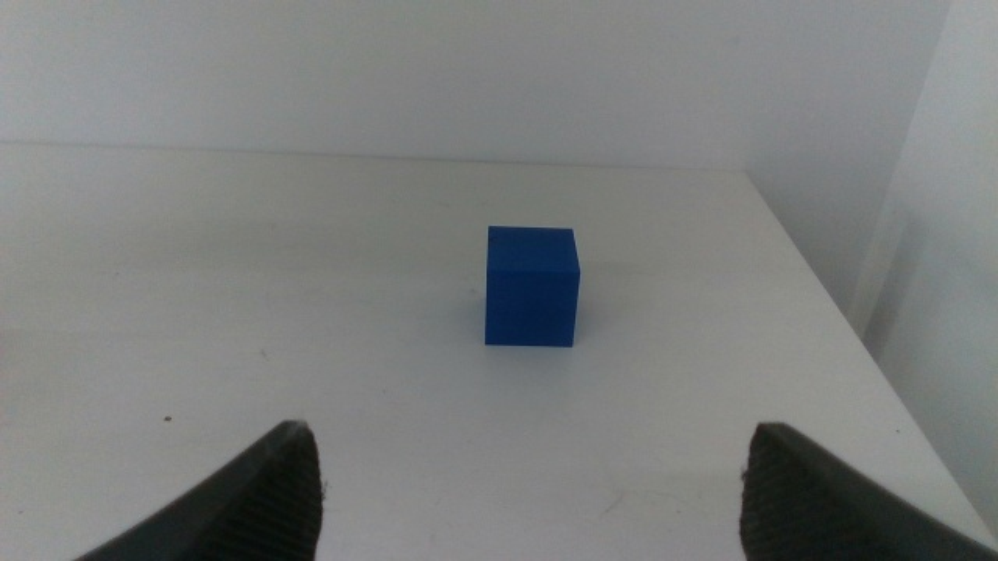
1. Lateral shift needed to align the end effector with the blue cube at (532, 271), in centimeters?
1.2 cm to the right
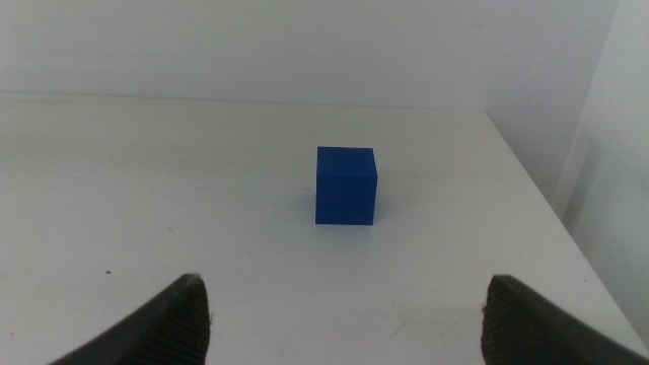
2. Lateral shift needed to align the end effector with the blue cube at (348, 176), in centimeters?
1.3 cm to the right
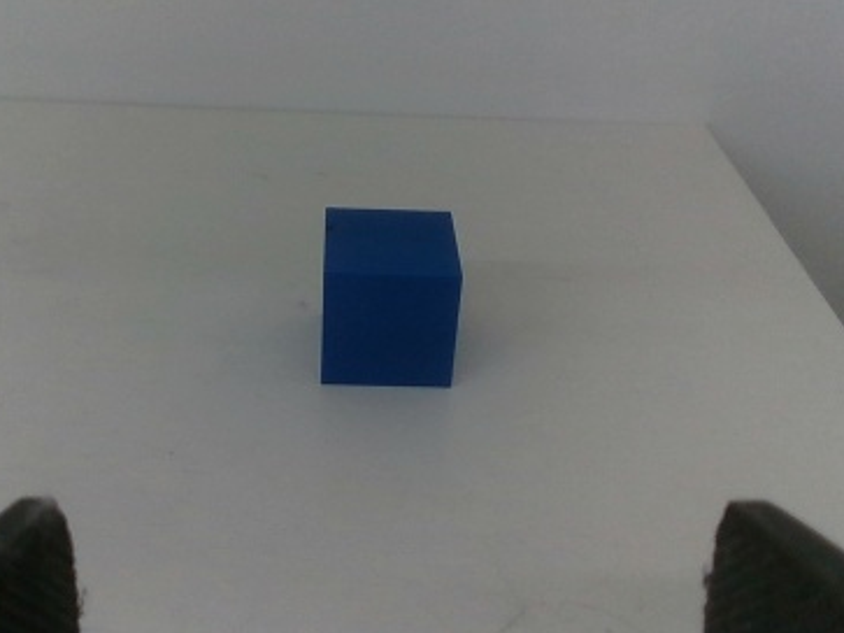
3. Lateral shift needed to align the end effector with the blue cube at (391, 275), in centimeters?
1.2 cm to the right
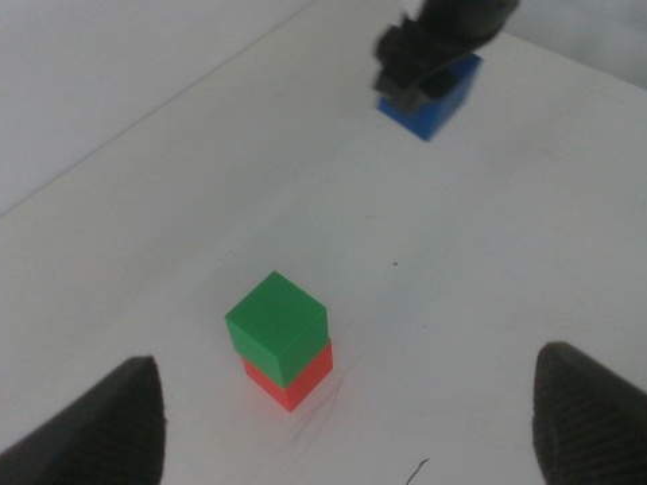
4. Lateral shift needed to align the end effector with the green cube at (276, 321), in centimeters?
4.2 cm to the left
